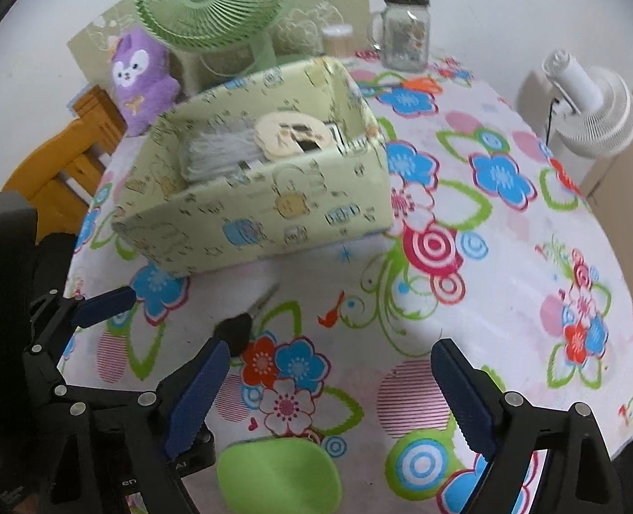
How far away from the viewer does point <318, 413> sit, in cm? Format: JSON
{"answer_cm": 17.0}

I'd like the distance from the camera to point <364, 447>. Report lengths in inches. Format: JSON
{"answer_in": 6.0}

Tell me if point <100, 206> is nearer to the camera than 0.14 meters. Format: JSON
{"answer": false}

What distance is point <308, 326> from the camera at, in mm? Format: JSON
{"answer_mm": 202}

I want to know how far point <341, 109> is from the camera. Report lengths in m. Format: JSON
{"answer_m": 0.221}

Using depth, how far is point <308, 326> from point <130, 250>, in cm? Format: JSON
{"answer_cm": 23.9}

